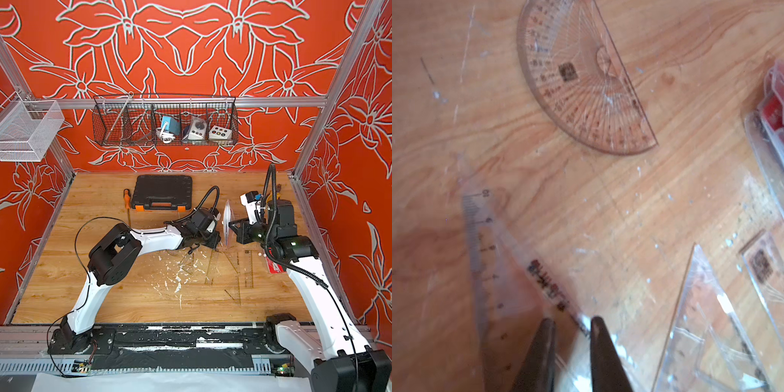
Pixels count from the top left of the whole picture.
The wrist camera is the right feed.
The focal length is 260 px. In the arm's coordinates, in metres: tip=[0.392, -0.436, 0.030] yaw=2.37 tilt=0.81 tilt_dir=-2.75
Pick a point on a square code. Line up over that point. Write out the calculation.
Square code: pixel (762, 264)
Going straight down, the gripper lands at: (563, 324)
Error right in the picture: about 0.123 m
Error up in the picture: about 0.020 m
Picture right, in the arm's axes = (cos(yaw), sin(yaw)) = (cos(2.37), sin(2.37)) = (-0.717, 0.697)
Picture up, in the arm's axes = (-sin(yaw), cos(yaw)) = (-0.697, -0.717)
Move = error right * picture right + error up * picture up = 0.123 * (-0.717, 0.697) + 0.020 * (-0.697, -0.717) = (-0.102, 0.071) m
Goal = tip + move = (0.392, -0.436) + (-0.102, 0.071) = (0.290, -0.365) m
Length of the move = sqrt((-0.102)^2 + 0.071^2) = 0.124 m
Already lined up (within 0.02 m)? 0.124 >= 0.02, so no
